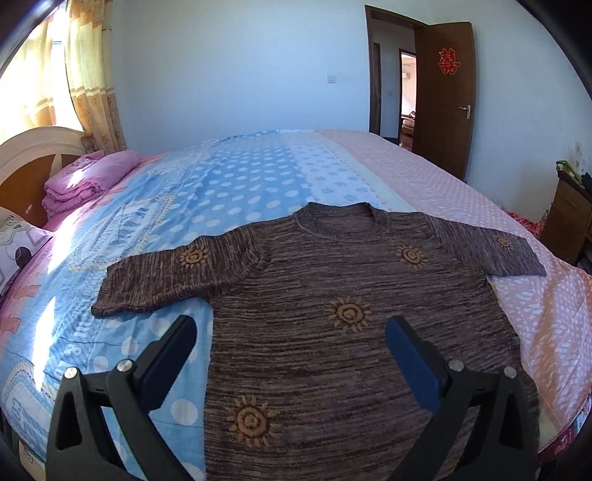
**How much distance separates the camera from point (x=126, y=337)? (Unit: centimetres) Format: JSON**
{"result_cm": 23.3}

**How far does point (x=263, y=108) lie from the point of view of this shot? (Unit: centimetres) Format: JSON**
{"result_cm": 192.0}

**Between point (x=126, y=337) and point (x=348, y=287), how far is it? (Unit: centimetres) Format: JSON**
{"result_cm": 31.2}

